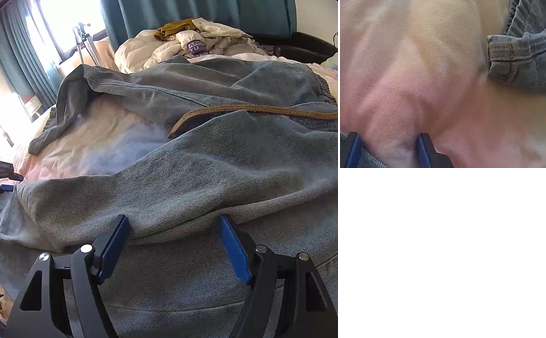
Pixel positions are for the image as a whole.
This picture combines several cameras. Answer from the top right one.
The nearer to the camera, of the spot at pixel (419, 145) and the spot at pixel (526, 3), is the spot at pixel (419, 145).
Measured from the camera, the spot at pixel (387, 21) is 0.132 m away.
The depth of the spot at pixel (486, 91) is 0.142 m.
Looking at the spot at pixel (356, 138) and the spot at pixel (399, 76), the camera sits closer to the spot at pixel (356, 138).
